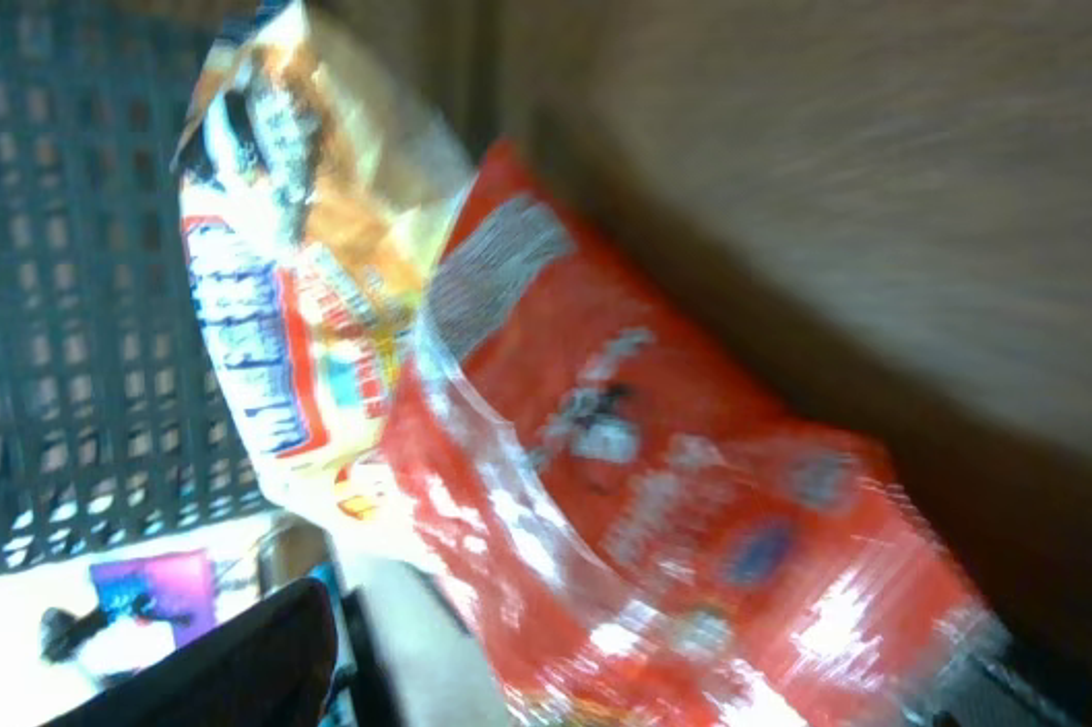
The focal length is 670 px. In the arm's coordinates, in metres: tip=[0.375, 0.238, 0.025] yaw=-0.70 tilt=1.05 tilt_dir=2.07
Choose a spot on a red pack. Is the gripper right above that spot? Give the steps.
Red pack: at (704, 589)
Going straight down, the gripper lands at: (689, 593)
Error right in the image ~ 0.002 m
Error up in the image ~ 0.001 m
Image right, in the arm's axes = (cos(yaw), sin(yaw)) = (cos(-0.70), sin(-0.70)) = (0.765, -0.644)
Image up, in the arm's axes = (-sin(yaw), cos(yaw)) = (0.644, 0.765)
Move = error right * image right + error up * image up = 0.002 * (0.765, -0.644) + 0.001 * (0.644, 0.765) = (0.002, -0.001) m
Target = tip + move = (0.375, 0.238) + (0.002, -0.001) = (0.377, 0.237) m
Length of the move = sqrt(0.002**2 + (-0.001)**2) = 0.002 m
Lined up (within 0.02 m)? 0.002 < 0.02, so yes
